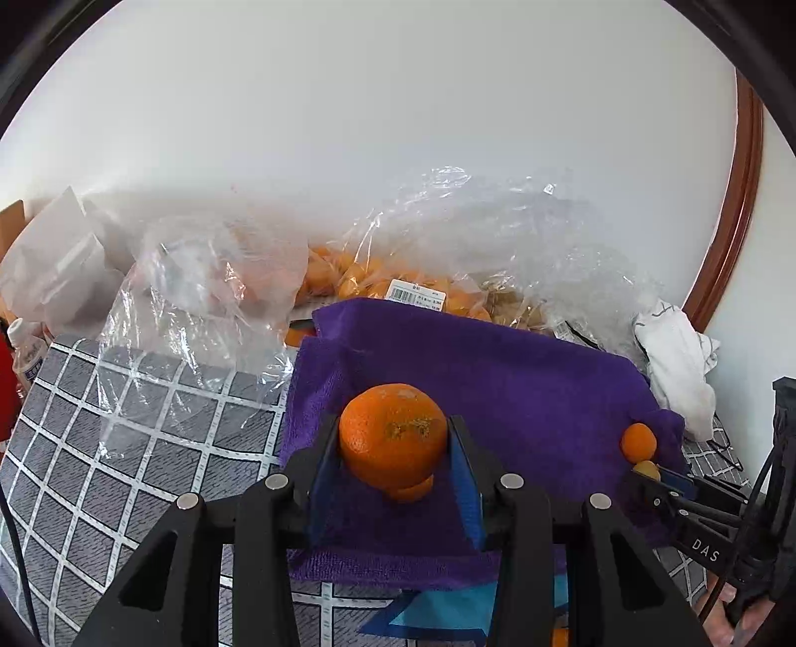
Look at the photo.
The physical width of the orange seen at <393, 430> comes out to 0.039 m.
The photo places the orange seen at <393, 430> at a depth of 0.101 m.
